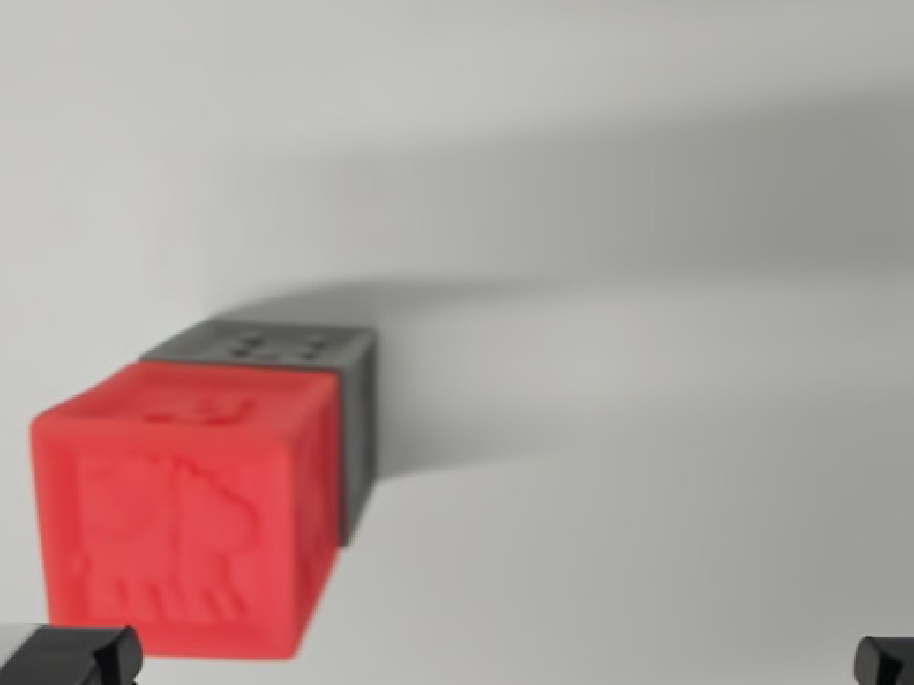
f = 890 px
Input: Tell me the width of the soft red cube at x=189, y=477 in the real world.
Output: 0.072 m
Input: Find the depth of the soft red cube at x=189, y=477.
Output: 0.191 m
